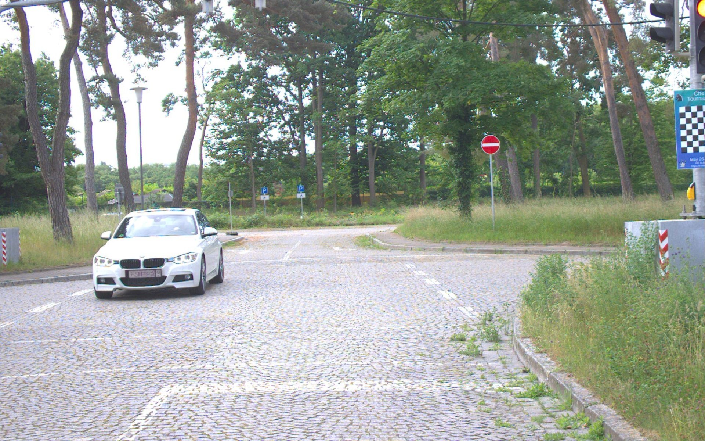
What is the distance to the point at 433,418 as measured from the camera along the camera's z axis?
29.1ft

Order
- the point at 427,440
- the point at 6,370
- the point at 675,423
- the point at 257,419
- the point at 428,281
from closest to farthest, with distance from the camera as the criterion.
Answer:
the point at 675,423, the point at 427,440, the point at 257,419, the point at 6,370, the point at 428,281

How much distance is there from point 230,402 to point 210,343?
430 cm

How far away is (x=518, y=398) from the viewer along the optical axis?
996 cm

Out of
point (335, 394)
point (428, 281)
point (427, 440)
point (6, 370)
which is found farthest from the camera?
point (428, 281)

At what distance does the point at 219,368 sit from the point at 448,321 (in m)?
4.63

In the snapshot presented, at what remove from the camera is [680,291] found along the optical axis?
10261mm

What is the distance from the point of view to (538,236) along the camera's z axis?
122ft

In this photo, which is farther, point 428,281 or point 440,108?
point 440,108

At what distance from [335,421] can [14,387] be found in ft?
12.5

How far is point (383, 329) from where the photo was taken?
1473cm

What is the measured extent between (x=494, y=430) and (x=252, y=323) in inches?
301

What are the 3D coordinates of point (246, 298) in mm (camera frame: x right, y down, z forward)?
(-1641, 1304, 19968)

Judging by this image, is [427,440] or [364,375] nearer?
[427,440]

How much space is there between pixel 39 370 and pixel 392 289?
31.3 ft

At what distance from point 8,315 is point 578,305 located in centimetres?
1004

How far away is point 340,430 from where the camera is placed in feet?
27.6

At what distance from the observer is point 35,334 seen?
15641 millimetres

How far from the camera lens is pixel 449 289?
20.8 meters

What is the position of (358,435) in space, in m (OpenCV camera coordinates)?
(0.05, 1.44, 8.34)

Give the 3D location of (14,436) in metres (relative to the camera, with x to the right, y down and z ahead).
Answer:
(-2.29, 1.49, 8.59)

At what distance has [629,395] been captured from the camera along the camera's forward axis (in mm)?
8449

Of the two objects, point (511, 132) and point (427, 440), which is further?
point (511, 132)
